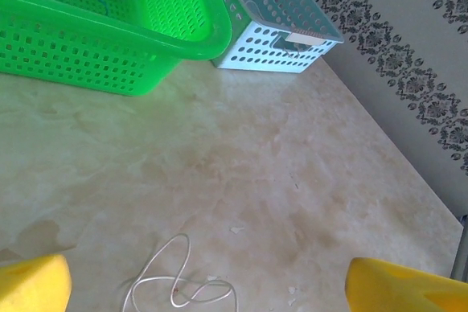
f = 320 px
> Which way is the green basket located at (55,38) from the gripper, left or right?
left
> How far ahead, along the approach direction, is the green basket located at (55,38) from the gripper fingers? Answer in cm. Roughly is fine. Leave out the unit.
15
